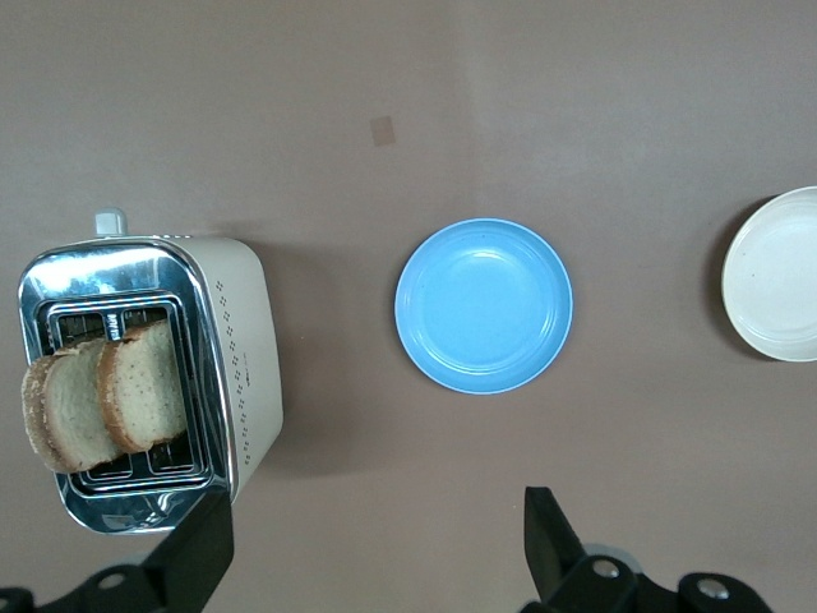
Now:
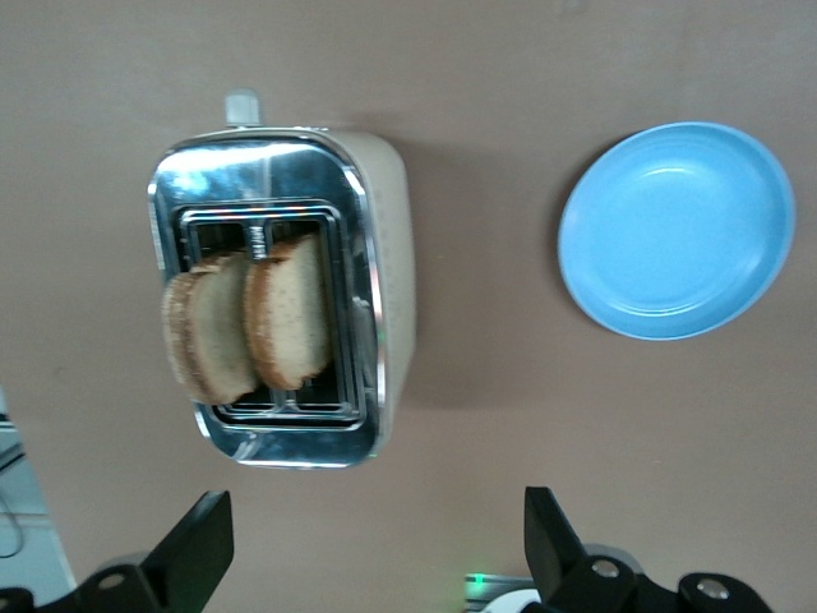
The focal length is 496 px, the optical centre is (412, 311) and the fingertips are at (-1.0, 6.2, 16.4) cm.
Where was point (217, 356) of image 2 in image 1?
[73, 427]
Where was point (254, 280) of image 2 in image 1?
[103, 356]
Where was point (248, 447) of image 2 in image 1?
[109, 515]
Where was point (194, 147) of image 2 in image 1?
[59, 254]
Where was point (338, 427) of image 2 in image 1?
[191, 485]
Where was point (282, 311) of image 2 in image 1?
[132, 382]
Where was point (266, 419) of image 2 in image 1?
[125, 487]
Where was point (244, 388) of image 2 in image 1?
[102, 458]
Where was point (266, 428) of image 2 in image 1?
[124, 494]
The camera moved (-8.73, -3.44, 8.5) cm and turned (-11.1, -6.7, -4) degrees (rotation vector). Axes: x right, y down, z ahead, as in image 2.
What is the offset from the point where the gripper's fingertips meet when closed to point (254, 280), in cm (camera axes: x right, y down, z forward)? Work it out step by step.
In image 1: (103, 356)
Lens distortion: small
Corrected for the turn = (103, 356) rotated by (11.1, 6.7, 4) degrees = (178, 241)
Shift in x = 178 - 254 = -76 px
Pixels from centre = 178 - 412 = -234 px
Depth = (focal length · move right - pixels from centre · move ahead) / shift = (496 · (-8.73) - (-234) · 8.5) / (-76) = (-4330.08 - (-1989)) / (-76) = -2341.08 / (-76) = 30.8 cm
Right of the camera = (x - centre x) · depth / focal length = (254 - 412) · 30.8 / 496 = -9.8 cm
Down from the camera = (y - centre y) · depth / focal length = (280 - 311) · 30.8 / 496 = -1.9 cm
Offset = (right, down, depth) - fingertips = (-9.8, -1.9, 30.8) - (-1.0, 6.2, 16.4) = (-8.8, -8.1, 14.4) cm
Between the fingers? no
